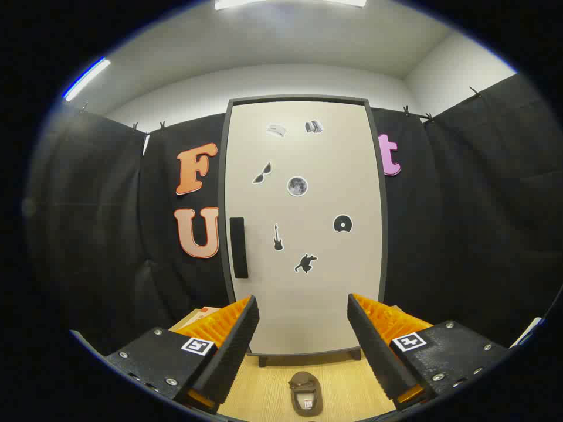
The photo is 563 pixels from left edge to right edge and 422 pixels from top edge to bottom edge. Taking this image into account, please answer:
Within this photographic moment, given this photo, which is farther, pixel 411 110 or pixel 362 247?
pixel 411 110

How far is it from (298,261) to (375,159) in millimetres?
299

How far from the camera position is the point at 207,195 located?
0.939 metres

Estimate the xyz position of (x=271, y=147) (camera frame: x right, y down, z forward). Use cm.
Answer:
(-2.2, -14.7, 37.3)

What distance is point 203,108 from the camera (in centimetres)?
100.1

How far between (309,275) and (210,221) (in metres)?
0.701

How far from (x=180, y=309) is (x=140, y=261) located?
385mm

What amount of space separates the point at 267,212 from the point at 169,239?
84.8 centimetres

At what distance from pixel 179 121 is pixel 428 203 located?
5.308 ft

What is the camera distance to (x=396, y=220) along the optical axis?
87.4 centimetres

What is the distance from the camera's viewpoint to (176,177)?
3.136ft

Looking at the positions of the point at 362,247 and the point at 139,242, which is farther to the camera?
the point at 139,242

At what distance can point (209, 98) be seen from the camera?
3.304 ft

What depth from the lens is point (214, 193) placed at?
36.92 inches

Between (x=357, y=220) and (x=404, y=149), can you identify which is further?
(x=404, y=149)

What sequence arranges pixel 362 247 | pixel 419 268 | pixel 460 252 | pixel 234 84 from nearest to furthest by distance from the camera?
pixel 362 247 → pixel 460 252 → pixel 419 268 → pixel 234 84

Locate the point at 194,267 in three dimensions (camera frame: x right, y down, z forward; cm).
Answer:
(-47.4, 33.9, 91.8)

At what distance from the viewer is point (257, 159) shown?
37.5 cm

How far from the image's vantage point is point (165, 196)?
950 mm

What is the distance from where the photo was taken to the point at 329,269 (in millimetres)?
370

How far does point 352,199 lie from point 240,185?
0.750 ft

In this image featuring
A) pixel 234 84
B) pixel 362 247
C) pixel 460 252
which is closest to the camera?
pixel 362 247

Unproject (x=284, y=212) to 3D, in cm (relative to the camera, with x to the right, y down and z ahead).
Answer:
(0.6, 0.3, 37.3)
